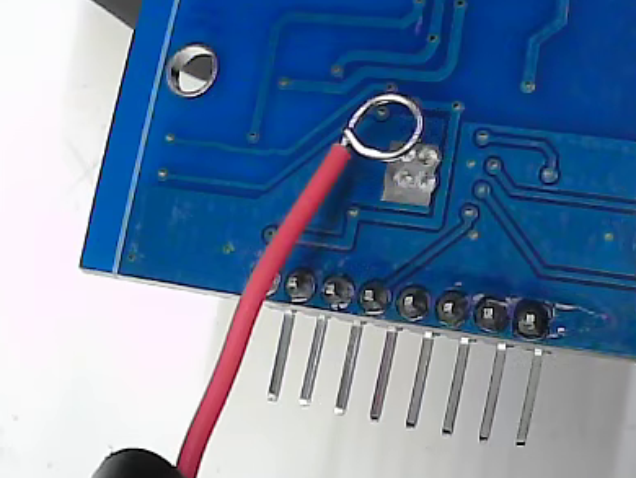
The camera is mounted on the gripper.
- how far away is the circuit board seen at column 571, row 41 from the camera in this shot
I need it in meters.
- 0.149 m
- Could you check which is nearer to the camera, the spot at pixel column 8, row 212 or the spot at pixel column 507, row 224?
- the spot at pixel column 507, row 224
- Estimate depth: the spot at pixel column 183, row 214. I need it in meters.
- 0.161 m
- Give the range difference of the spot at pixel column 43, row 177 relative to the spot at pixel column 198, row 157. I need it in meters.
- 0.106 m
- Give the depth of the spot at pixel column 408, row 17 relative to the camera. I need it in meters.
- 0.157 m
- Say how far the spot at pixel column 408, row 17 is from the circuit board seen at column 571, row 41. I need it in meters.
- 0.024 m
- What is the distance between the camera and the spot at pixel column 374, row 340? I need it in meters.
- 0.231 m
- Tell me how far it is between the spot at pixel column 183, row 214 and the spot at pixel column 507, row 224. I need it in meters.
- 0.047 m
